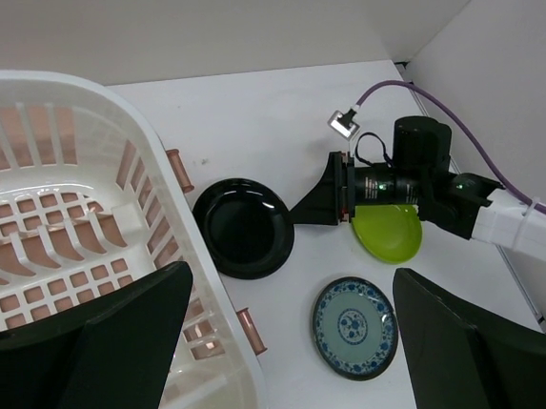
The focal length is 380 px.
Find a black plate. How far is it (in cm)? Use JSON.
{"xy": [242, 228], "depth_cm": 53.4}
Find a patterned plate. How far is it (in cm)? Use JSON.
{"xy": [354, 327], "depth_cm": 56.6}
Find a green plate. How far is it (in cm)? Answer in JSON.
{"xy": [388, 233], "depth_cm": 65.7}
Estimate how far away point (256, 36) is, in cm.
57.0
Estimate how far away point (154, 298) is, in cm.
11.8
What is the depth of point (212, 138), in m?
0.57
